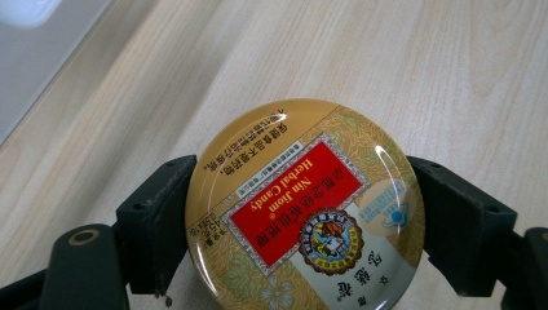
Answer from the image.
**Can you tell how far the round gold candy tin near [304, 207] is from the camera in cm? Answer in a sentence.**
Relative to the camera, the round gold candy tin near [304, 207] sits at a depth of 7.3 centimeters.

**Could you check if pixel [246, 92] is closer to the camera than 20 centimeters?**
Yes

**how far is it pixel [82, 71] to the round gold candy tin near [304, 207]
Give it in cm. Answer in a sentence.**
The straight-line distance between pixel [82, 71] and the round gold candy tin near [304, 207] is 11.3 centimeters.

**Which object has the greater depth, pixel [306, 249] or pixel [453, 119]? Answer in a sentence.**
Of pixel [306, 249] and pixel [453, 119], the camera is farther from pixel [453, 119].

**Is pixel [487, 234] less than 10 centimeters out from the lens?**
Yes

